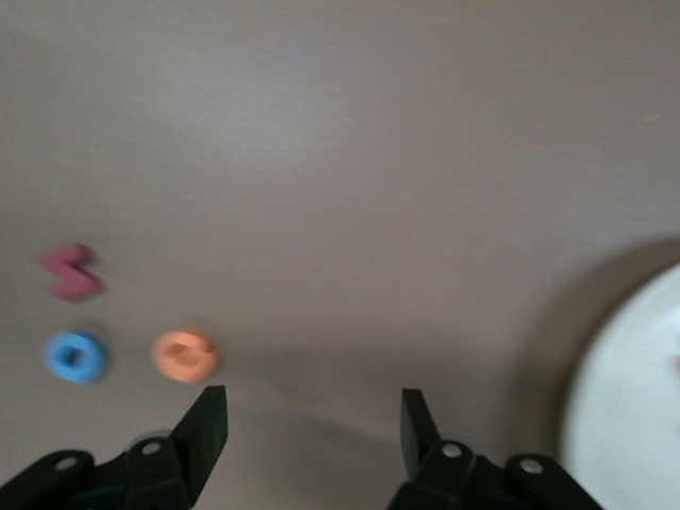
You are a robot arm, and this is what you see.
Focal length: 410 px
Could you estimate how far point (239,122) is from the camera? 21.2 cm
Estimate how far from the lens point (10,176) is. 21.3 cm
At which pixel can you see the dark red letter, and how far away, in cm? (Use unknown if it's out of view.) (69,271), 20.7 cm
